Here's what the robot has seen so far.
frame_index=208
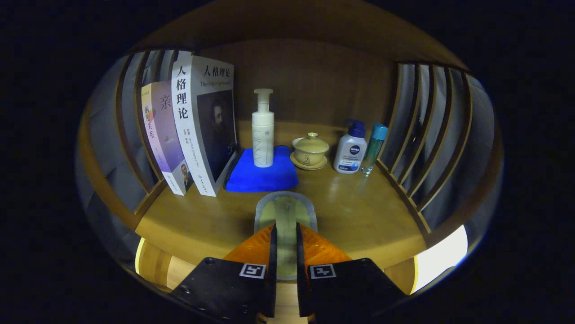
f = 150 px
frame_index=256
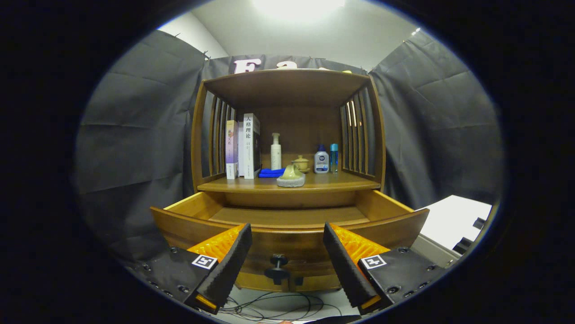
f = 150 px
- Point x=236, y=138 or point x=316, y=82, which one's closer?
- Point x=316, y=82.
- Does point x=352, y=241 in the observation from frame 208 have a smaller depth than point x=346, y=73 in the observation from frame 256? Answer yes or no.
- Yes.
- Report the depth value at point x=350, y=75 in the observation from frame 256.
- 33.3 centimetres.
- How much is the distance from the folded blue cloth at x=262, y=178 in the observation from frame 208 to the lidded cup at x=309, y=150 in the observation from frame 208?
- 11.1 centimetres.
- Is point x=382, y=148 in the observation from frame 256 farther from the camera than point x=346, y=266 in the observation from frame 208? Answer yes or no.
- Yes.
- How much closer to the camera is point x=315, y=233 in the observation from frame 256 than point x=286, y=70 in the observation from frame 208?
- 9.9 centimetres.
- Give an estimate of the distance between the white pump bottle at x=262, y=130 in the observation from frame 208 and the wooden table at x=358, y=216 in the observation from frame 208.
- 24.2 centimetres.
